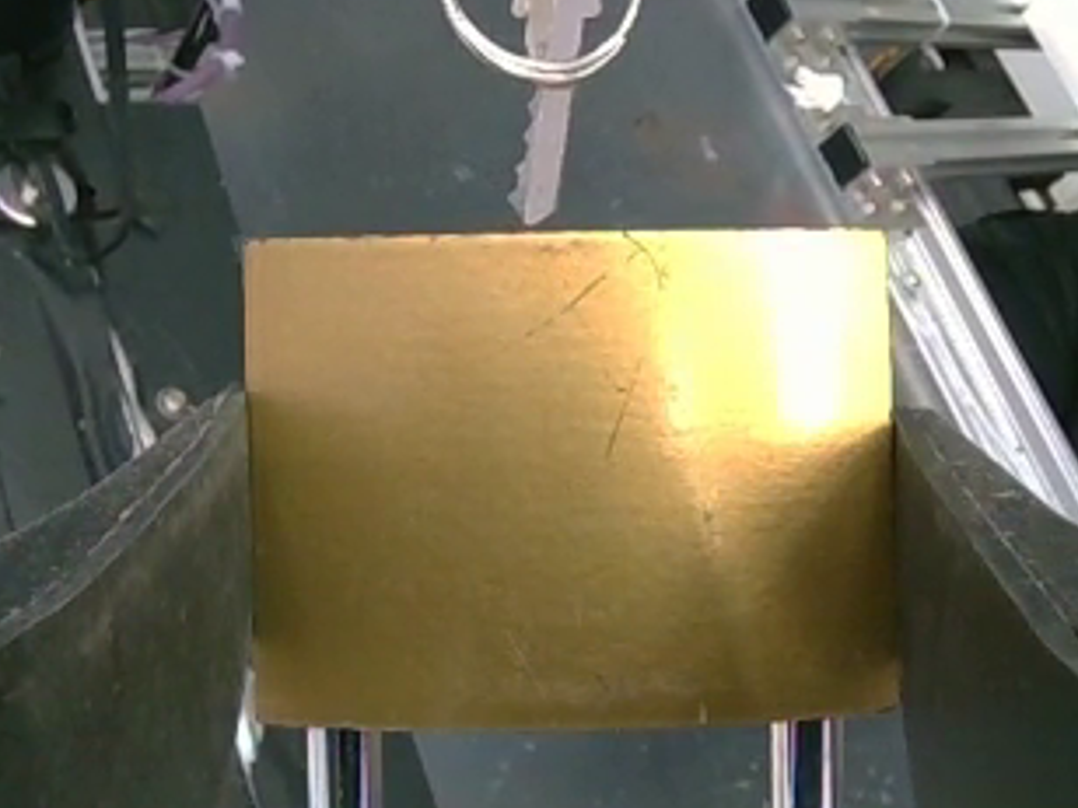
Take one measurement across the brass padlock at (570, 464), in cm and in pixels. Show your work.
True span ≈ 4.8 cm
Endpoints: (565, 237), (577, 726)
Span in pixels = sqrt((577 - 565)^2 + (726 - 237)^2) = 489 px
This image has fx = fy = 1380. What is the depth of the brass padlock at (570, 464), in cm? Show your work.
Distance = focal length * true span / span in pixels = 1380 * 4.8 / 489 = 13.5 cm
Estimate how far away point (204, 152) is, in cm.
58.0
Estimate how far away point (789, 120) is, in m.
0.83
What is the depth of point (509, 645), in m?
0.13
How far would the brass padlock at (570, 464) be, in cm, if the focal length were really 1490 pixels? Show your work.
Distance = focal length * true span / span in pixels = 1490 * 4.8 / 489 = 14.6 cm
